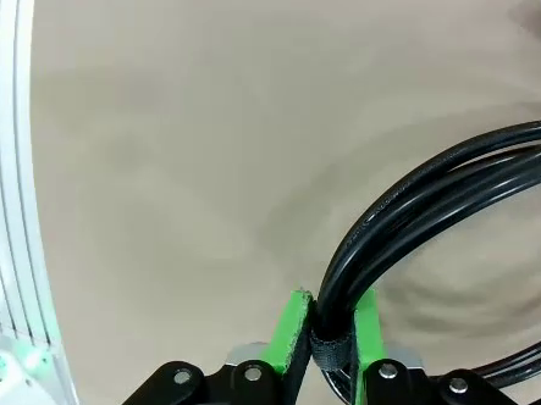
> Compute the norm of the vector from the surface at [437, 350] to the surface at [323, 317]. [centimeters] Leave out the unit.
6.7
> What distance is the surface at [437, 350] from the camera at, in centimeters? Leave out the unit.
16.7
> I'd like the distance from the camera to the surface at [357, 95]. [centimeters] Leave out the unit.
14.7
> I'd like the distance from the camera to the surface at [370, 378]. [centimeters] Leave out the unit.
9.3
